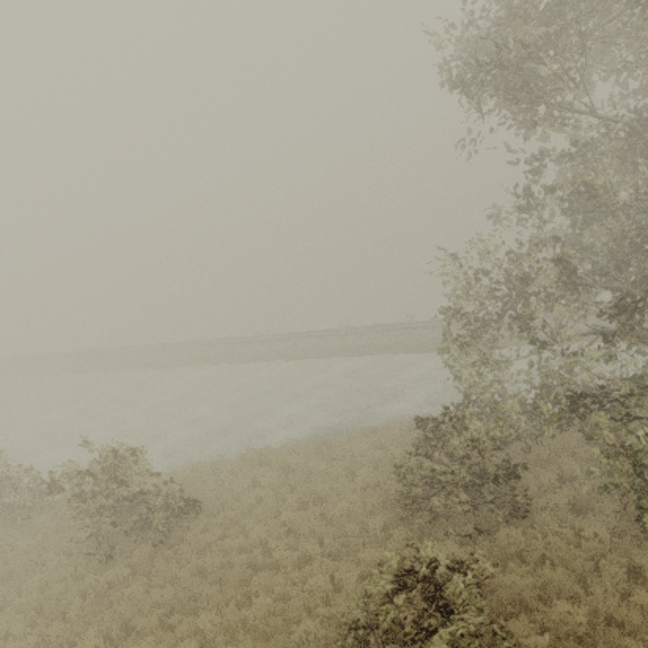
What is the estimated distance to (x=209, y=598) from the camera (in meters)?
10.5

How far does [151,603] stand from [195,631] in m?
1.50

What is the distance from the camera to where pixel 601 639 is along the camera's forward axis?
8311 millimetres

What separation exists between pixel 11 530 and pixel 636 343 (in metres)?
17.0

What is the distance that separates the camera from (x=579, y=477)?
13.7m

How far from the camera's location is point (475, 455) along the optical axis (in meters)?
11.1

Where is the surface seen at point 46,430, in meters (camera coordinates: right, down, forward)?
(-15.31, 5.92, 26.14)

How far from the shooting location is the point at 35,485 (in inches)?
595

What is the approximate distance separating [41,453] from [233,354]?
48.8 ft

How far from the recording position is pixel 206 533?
12892 mm

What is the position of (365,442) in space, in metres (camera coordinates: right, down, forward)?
(1.47, 4.39, 17.88)

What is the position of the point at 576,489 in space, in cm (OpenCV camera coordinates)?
(659, 444, 1321)

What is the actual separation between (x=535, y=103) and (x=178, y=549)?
1342cm

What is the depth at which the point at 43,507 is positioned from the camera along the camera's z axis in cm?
1557

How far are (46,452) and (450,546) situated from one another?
20.1 m

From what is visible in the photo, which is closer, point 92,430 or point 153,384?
point 92,430

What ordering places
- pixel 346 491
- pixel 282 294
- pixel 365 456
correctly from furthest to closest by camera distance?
1. pixel 282 294
2. pixel 365 456
3. pixel 346 491

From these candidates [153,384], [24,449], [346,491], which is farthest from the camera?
[153,384]

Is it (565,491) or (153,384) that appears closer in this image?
(565,491)

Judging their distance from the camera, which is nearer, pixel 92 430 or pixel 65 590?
pixel 65 590

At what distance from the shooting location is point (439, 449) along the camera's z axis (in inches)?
442
